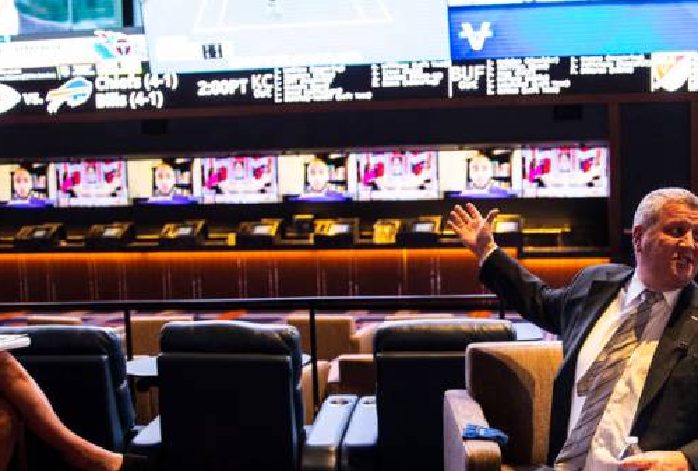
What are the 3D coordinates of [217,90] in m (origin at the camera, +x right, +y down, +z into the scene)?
(-1.33, -1.49, 8.92)

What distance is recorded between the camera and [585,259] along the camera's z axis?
9.21 meters

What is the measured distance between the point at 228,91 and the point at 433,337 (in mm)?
6229

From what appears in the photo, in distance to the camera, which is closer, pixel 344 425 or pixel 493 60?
pixel 344 425

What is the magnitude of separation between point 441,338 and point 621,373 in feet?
3.21

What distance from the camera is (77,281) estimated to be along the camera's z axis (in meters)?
10.7

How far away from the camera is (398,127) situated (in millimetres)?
9958

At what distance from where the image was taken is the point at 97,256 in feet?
35.0

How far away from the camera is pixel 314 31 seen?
854cm

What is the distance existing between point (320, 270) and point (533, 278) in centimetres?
714

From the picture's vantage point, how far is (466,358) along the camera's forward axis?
111 inches

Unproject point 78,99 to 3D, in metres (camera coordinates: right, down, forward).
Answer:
(-2.79, -1.40, 9.22)

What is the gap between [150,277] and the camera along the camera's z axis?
34.3ft

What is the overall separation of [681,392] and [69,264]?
378 inches

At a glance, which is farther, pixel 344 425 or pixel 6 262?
pixel 6 262

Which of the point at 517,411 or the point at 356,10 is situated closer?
the point at 517,411

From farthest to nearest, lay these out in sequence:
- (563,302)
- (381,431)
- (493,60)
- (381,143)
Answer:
(381,143) > (493,60) > (381,431) > (563,302)

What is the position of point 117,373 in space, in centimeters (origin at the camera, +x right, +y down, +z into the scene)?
(-94, 58, 356)

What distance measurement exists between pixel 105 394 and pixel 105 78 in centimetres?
627

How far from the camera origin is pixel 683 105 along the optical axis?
895cm

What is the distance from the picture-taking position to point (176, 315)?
29.7ft

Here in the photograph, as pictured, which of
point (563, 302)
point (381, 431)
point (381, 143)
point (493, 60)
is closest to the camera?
point (563, 302)

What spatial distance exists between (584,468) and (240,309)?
25.6ft
